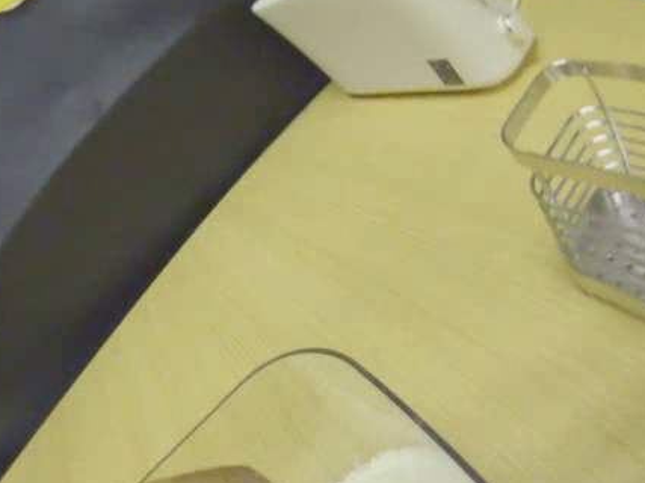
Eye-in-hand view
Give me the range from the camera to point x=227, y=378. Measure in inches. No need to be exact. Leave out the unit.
14
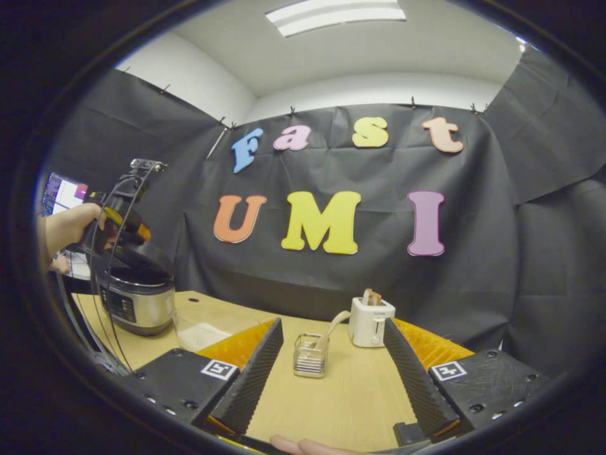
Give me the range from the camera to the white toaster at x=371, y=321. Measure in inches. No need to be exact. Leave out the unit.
20
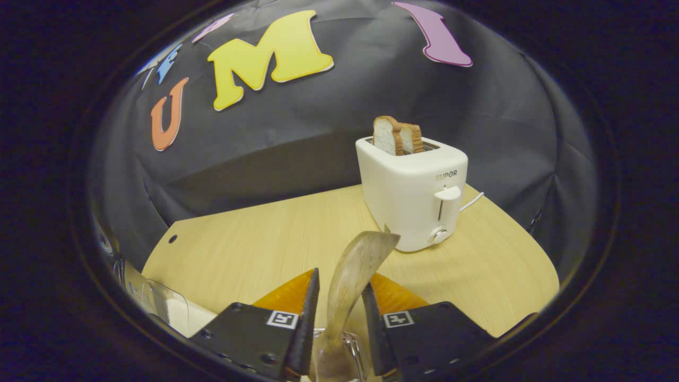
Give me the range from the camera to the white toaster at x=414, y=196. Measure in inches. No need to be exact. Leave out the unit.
8
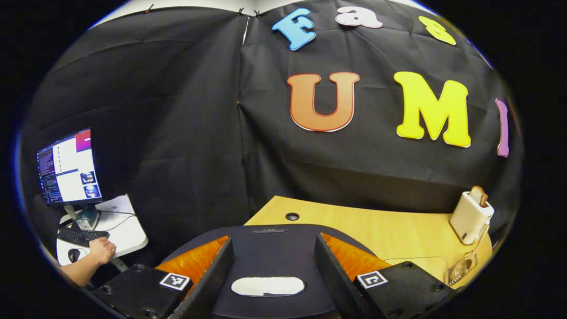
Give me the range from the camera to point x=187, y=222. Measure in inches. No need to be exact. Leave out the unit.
28
